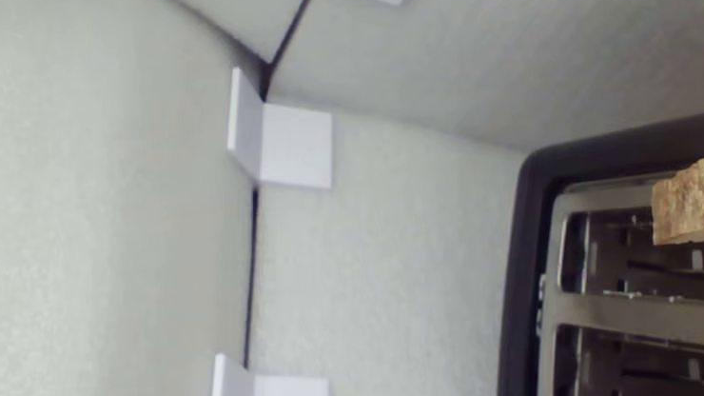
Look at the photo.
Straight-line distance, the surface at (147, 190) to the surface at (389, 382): 23.7 centimeters.
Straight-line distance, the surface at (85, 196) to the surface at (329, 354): 22.6 centimeters.
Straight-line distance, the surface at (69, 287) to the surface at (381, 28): 30.4 centimeters.
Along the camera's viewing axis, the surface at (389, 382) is 55.1 centimeters out.
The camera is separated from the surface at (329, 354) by 54.4 centimeters.
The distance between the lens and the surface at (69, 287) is 37.7 centimeters.
